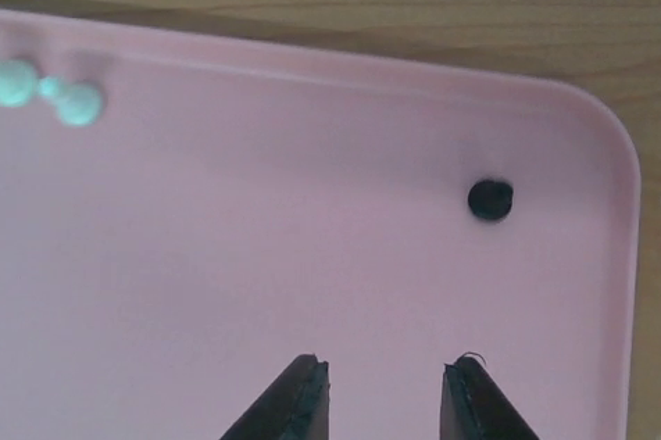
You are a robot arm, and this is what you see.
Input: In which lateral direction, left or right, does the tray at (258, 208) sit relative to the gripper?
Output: left
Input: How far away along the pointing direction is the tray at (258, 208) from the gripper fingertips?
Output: 101 millimeters
